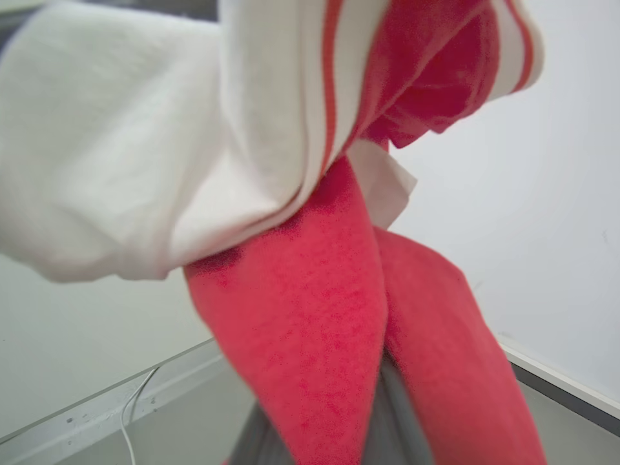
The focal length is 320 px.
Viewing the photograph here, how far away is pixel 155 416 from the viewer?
25.21 inches

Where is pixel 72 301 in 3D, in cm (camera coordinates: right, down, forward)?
(-42.6, 12.4, 57.8)

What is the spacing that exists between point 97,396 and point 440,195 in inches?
33.33

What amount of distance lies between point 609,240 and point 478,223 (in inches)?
9.18

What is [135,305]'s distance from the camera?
639 millimetres

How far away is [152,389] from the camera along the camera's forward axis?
0.686 meters

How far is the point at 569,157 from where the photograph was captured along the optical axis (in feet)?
1.571

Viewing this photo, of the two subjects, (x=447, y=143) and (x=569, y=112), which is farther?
(x=447, y=143)

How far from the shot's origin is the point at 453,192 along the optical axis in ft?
2.246

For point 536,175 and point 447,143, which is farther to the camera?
point 447,143

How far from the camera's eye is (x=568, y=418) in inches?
20.36

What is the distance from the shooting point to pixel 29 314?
0.545m

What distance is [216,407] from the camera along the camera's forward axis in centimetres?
64.7

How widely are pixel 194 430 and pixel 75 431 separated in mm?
233

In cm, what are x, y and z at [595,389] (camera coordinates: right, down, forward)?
(55.6, 30.5, 52.2)

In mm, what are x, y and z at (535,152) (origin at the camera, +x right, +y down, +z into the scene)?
(394, -142, 522)

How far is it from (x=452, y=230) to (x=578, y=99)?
343 millimetres

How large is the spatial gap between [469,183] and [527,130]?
0.150 meters

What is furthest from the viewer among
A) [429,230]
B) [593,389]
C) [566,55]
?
[429,230]

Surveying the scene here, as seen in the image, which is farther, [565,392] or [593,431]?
[565,392]

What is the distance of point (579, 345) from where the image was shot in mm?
535

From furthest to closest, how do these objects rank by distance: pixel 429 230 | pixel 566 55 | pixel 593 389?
pixel 429 230, pixel 593 389, pixel 566 55

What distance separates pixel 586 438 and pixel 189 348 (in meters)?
0.824
